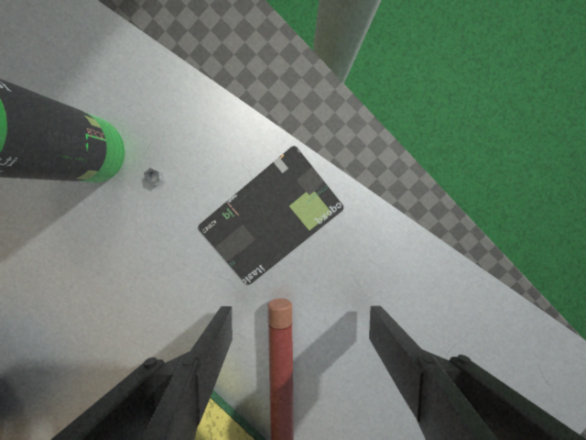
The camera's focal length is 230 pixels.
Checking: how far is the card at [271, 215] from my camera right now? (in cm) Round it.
About 16 centimeters.
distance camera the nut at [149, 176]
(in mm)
The nut at [149, 176] sits about 153 millimeters away.
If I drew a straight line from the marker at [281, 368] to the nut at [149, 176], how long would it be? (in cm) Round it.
roughly 15 centimeters
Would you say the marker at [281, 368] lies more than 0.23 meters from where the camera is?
No
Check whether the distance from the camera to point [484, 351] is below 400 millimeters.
Yes
